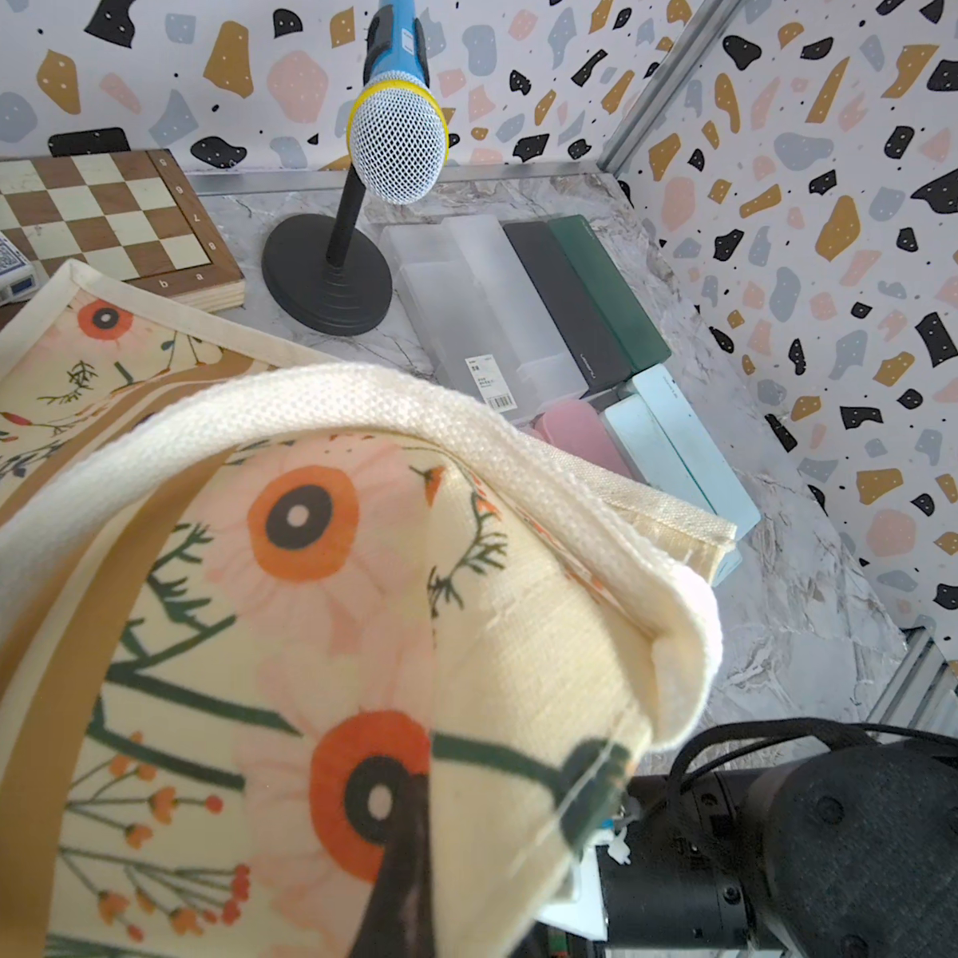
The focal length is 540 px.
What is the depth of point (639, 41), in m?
0.626
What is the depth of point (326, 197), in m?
0.519
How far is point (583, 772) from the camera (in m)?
0.078
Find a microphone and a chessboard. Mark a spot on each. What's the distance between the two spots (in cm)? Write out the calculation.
Microphone: at (394, 134), depth ≈ 26.7 cm
Chessboard: at (112, 211), depth ≈ 38.0 cm
Difference across the image ≈ 21.3 cm
Depth difference = 38.0 - 26.7 = 11.3 cm
Total distance = √(difference across the image² + depth difference²) = √(21.3² + 11.3²) = 24.1 cm
